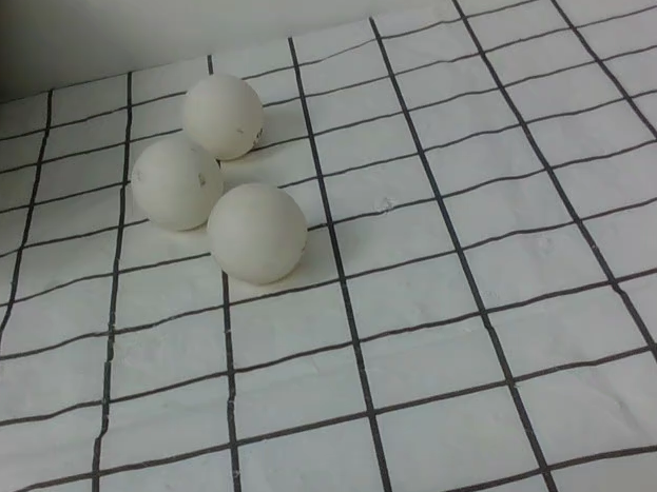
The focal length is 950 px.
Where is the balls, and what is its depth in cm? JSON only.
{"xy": [258, 233], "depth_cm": 37.6}
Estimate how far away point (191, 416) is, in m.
0.348
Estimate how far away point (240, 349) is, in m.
0.370
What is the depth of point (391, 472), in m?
0.310
